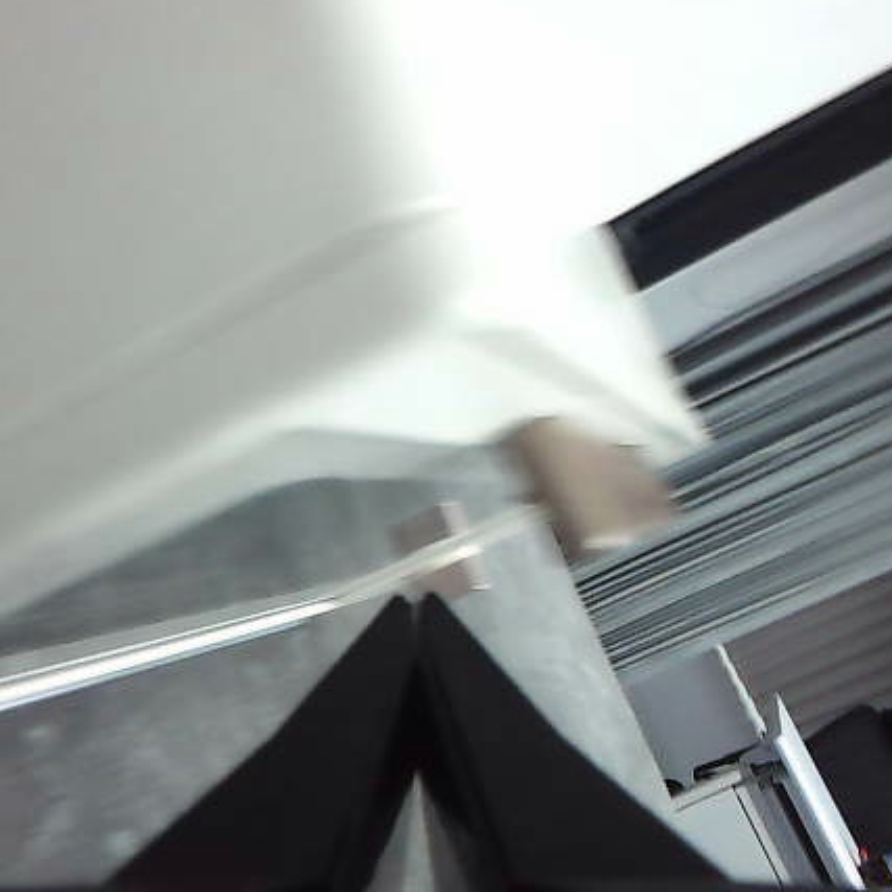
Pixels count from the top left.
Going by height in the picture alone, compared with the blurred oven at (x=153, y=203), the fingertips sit lower.
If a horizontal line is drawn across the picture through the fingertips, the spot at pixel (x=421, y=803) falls below it.
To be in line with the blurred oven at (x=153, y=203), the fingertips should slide 30 millimeters left.
